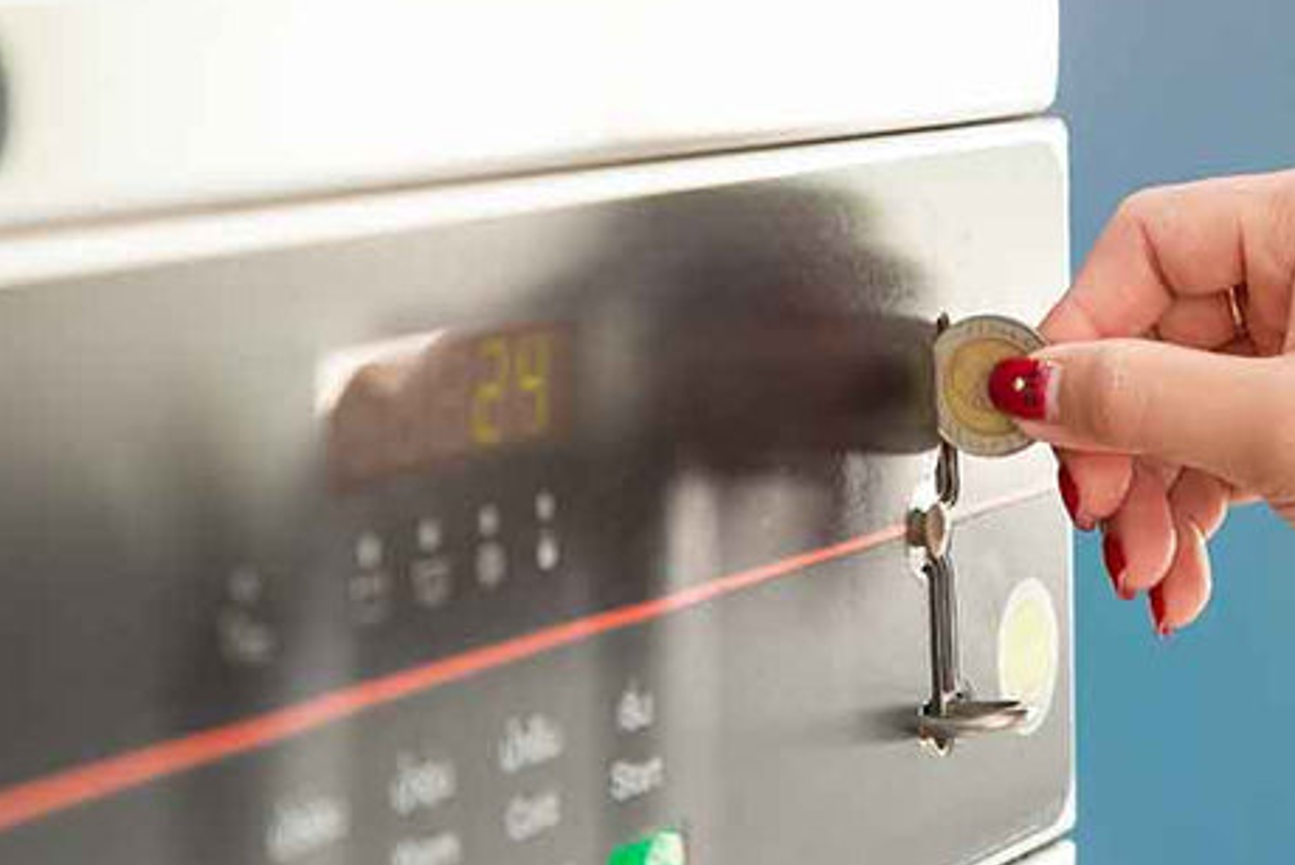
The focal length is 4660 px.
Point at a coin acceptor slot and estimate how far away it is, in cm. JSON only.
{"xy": [938, 514], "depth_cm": 84.5}
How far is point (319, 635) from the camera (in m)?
0.71
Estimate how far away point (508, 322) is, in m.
0.74
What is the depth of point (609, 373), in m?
0.76
